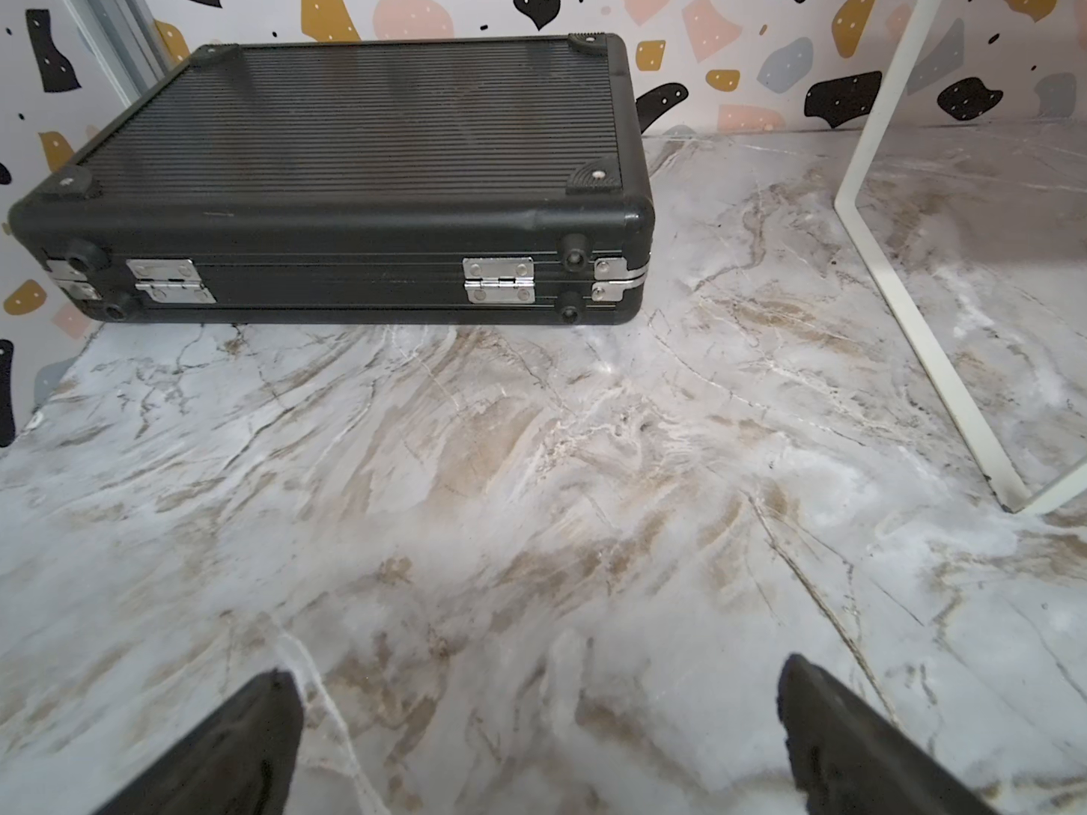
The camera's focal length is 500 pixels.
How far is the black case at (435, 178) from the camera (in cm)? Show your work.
True size ~ 28.5 cm
Edge pixels: (48, 178), (647, 178)
Size in pixels = 647 - 48 = 599 px
Distance = focal length * true size / size in pixels = 500 * 28.5 / 599 = 23.8 cm
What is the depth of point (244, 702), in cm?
8.3
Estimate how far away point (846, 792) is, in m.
0.075
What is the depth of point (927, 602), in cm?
17.3
